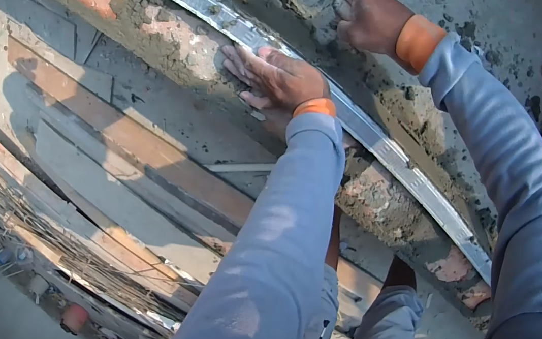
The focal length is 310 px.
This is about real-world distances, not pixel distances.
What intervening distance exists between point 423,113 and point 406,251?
276 mm

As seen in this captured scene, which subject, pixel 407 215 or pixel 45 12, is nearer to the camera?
pixel 407 215

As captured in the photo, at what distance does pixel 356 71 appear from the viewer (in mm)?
481

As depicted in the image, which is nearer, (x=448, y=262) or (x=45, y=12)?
(x=448, y=262)

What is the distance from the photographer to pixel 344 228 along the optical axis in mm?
1192

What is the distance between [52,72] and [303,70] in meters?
1.082

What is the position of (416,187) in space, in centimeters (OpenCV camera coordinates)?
(24.4, 3.2, 47.8)

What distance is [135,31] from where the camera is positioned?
0.431m

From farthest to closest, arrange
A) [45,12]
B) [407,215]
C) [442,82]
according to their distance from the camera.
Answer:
[45,12], [407,215], [442,82]

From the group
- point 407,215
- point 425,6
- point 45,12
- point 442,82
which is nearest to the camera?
point 442,82

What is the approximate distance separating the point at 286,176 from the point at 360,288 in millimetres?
1237

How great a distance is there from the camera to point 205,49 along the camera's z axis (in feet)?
1.452

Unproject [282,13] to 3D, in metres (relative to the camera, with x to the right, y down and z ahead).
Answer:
(0.028, -0.241, 0.449)

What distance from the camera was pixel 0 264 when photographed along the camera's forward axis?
3.186m

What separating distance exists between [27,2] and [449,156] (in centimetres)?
138.6

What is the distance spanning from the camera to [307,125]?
37.0cm

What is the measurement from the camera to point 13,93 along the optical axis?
1.146m

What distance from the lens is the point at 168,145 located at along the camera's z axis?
108.6 cm

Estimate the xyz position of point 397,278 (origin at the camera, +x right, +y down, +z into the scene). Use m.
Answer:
(0.404, 0.331, 0.870)

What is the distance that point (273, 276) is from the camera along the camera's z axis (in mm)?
254

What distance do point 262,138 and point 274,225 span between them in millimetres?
246

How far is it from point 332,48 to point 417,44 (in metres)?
0.209

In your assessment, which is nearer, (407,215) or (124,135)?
(407,215)
